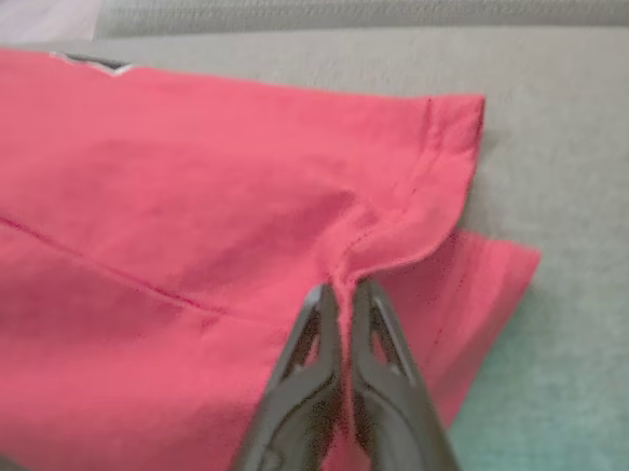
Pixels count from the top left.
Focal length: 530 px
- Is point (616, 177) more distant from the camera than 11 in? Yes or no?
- No.
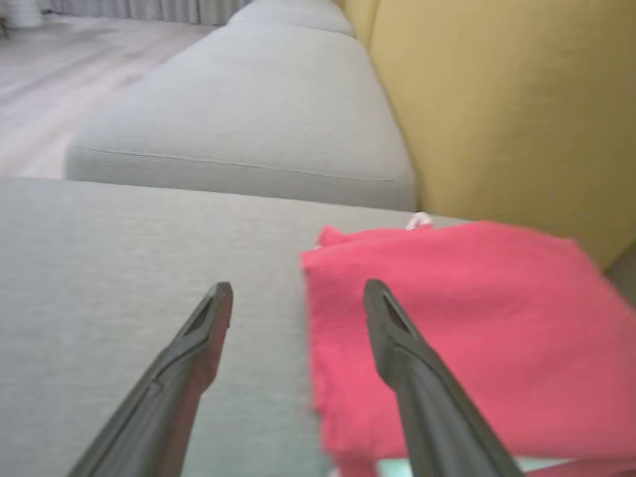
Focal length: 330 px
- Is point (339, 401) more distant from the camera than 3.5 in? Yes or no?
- Yes.
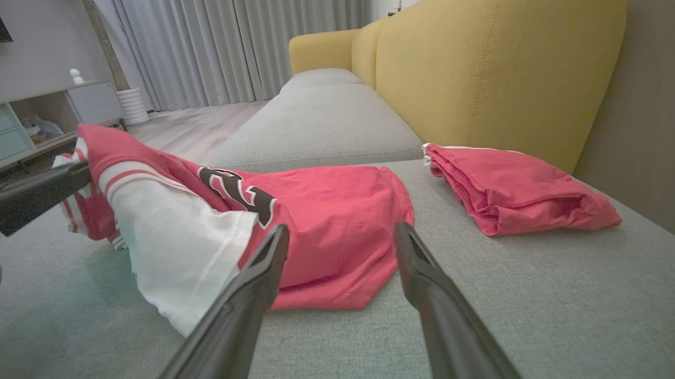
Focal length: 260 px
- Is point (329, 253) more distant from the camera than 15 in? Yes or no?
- No.
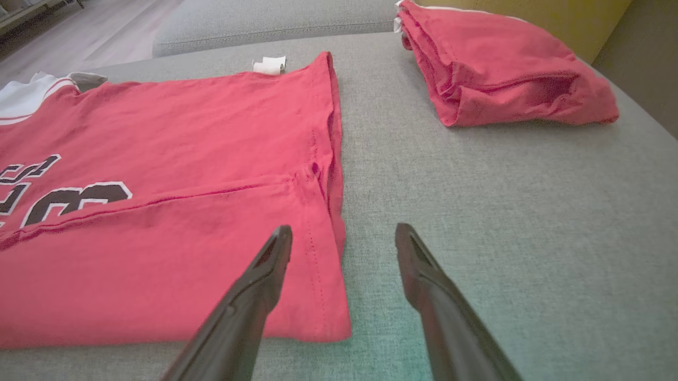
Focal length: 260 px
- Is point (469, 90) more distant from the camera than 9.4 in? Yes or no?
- No.
